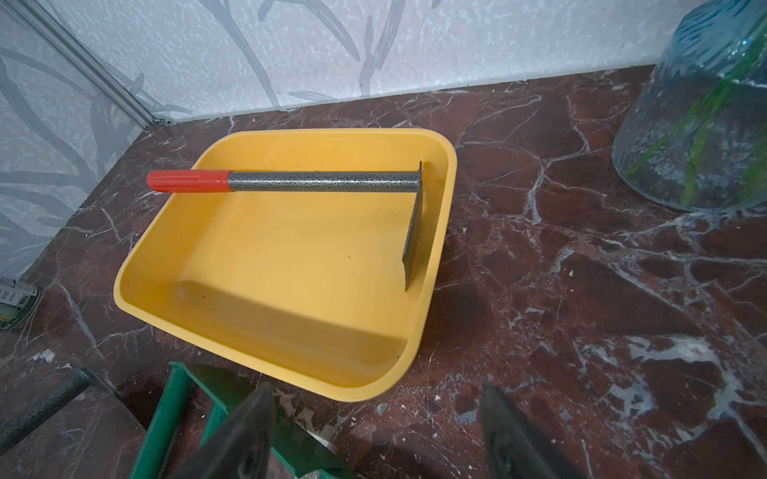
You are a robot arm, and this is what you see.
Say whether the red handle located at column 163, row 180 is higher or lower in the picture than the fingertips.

higher

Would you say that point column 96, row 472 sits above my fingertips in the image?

no

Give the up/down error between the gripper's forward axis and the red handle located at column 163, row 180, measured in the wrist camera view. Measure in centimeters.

0.3 up

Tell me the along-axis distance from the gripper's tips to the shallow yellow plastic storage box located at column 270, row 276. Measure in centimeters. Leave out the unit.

21.8

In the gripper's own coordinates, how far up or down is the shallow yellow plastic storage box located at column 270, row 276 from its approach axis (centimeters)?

9.8 down

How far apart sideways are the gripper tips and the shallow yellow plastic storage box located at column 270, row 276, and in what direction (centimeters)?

13.2 to the left

